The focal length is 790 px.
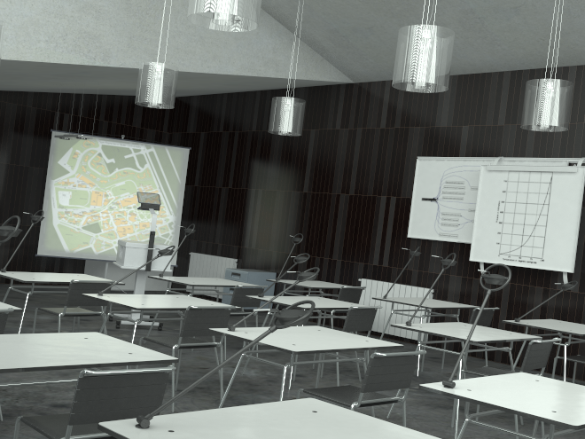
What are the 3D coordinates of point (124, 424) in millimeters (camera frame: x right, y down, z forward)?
(-487, 594, 2272)

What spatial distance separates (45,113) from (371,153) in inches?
198

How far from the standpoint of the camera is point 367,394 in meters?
4.26

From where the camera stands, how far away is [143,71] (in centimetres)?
707

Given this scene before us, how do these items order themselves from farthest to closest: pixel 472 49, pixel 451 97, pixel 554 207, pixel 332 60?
pixel 332 60, pixel 451 97, pixel 472 49, pixel 554 207

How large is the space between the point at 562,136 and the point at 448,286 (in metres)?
2.12

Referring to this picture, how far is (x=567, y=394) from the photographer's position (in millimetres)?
3499

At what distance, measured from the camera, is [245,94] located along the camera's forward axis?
12054 millimetres

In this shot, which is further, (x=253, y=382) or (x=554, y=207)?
(x=554, y=207)

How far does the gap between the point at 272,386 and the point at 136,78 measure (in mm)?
4705

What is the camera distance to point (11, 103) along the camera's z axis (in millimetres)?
11334

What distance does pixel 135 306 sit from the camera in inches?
199

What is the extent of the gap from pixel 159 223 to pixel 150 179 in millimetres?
670

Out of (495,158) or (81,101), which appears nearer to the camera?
(495,158)

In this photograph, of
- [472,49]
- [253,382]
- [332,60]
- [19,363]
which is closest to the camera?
[19,363]

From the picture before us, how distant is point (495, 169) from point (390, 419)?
13.0 ft

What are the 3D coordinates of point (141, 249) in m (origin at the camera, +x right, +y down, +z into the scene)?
(-1.61, 0.32, 8.36)

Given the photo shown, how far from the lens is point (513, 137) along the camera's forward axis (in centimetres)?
878

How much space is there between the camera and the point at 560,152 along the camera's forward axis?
8371mm

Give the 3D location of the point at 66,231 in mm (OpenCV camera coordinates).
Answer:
(-3237, 164, 11181)

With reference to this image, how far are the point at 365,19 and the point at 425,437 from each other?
275 inches

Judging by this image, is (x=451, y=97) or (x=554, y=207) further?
(x=451, y=97)

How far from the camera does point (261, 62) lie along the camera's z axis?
9.32 meters
